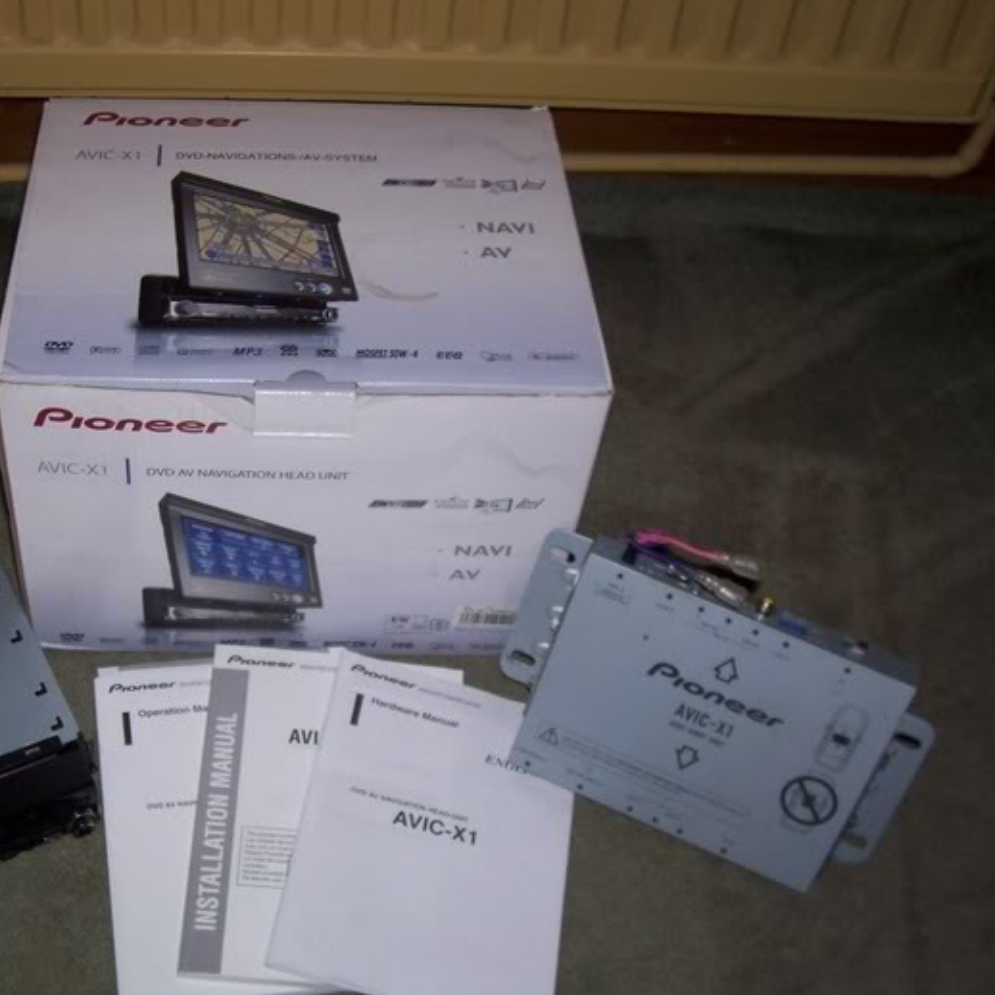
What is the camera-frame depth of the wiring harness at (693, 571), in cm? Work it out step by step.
Edges: (629, 535), (771, 603)
Physical size parallel to the image plane ≈ 8.5 cm
Size in the image = √((771 - 629)² + (603 - 535)²) = 157 px
Focal length ≈ 1510 px
Distance from the camera = focal length × physical size / size in the image = 1510 × 8.5 / 157 = 81.8 cm
